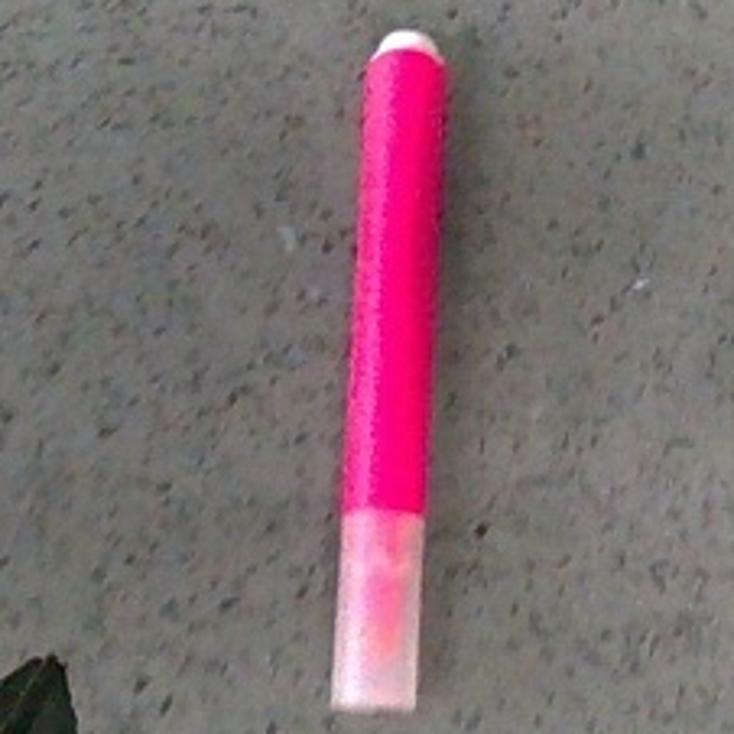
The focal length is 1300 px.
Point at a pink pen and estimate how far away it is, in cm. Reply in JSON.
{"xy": [407, 79], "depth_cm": 24.7}
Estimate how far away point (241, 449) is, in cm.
24.6
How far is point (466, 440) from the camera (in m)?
0.246
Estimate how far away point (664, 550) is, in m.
0.241
